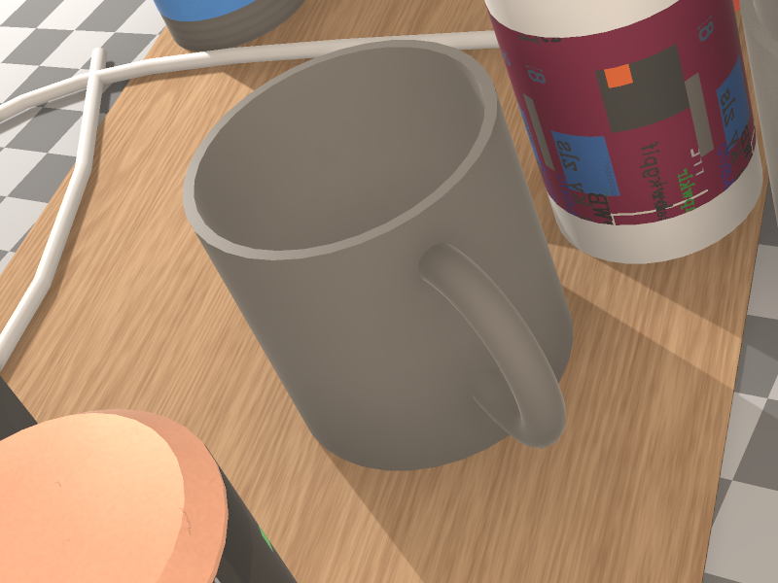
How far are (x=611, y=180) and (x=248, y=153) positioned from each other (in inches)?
3.76

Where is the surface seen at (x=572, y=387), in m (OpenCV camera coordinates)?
(0.048, 0.025, 0.341)

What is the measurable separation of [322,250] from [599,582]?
0.098 metres

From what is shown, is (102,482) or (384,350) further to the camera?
(384,350)

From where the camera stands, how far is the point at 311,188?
364 millimetres

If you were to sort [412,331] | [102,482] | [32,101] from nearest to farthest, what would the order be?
[102,482]
[412,331]
[32,101]

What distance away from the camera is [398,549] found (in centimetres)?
32.2

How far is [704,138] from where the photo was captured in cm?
33.8

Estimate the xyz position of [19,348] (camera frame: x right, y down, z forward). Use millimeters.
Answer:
(-121, 19, 429)

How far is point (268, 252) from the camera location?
0.293m

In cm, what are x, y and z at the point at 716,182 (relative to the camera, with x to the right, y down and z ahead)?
(8.7, -2.9, 34.9)

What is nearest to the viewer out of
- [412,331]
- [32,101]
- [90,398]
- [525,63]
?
[412,331]

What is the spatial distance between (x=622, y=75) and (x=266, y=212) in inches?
4.01

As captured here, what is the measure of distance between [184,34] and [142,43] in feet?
0.112

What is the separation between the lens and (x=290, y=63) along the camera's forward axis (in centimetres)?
50.0

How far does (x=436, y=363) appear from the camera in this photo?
31.3 centimetres

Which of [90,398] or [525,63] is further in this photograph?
[90,398]

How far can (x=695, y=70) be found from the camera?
1.066ft

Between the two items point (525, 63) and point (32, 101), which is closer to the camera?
point (525, 63)

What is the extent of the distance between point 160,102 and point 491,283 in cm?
26.6

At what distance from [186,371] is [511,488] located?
11.8cm

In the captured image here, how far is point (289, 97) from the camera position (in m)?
0.347

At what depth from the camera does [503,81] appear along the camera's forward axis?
0.447 metres
